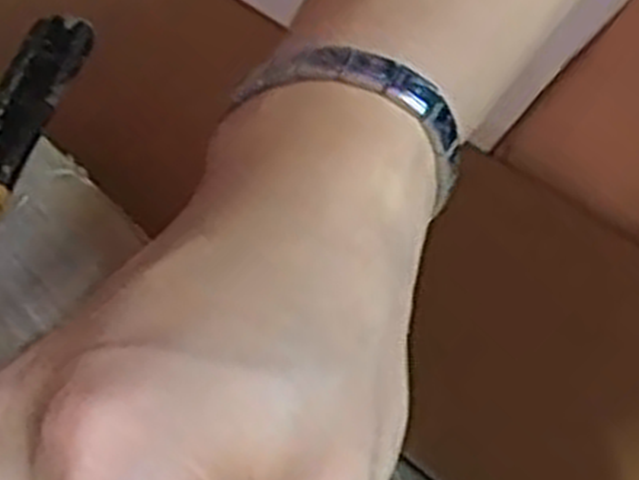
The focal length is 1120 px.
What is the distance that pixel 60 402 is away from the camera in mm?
163

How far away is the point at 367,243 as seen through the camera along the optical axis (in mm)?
213

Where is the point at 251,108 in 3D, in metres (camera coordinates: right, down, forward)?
(-0.015, -0.029, 0.245)

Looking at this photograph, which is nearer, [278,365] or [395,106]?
[278,365]

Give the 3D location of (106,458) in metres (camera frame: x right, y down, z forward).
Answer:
(-0.030, 0.031, 0.158)

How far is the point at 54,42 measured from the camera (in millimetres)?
373

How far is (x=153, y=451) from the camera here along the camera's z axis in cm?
16.0

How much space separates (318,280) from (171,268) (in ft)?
0.085

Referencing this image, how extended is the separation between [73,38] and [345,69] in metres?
0.168

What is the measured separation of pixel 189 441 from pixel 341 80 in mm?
97

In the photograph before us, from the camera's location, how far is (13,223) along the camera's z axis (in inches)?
13.07

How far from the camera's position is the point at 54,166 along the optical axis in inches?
13.84

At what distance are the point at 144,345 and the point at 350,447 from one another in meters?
0.040

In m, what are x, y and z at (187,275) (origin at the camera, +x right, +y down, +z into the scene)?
(-0.023, 0.006, 0.192)

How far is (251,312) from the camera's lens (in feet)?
0.608

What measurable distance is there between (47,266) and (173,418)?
171 millimetres

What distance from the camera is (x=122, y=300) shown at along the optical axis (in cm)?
18.8

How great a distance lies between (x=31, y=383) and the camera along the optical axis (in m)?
0.177

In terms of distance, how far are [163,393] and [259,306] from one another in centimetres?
2.8
